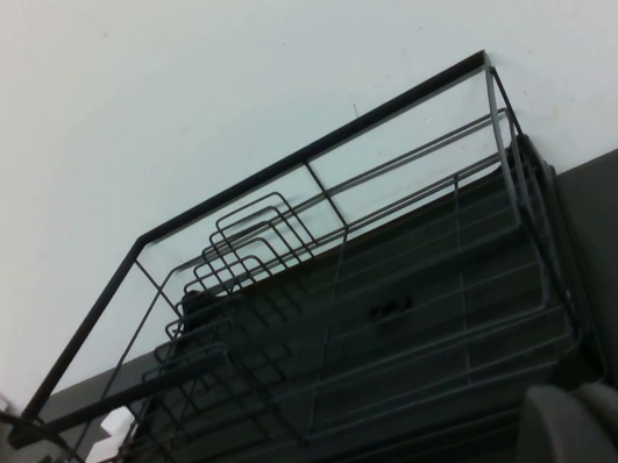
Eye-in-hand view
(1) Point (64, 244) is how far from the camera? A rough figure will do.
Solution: Roughly 0.79 m.
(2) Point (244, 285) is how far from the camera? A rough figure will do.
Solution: Roughly 0.74 m.
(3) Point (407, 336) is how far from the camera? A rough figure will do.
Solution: Roughly 0.53 m.
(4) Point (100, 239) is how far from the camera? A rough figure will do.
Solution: Roughly 0.78 m.
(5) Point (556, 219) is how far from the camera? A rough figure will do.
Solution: Roughly 0.55 m.
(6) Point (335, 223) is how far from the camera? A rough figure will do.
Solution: Roughly 0.73 m.
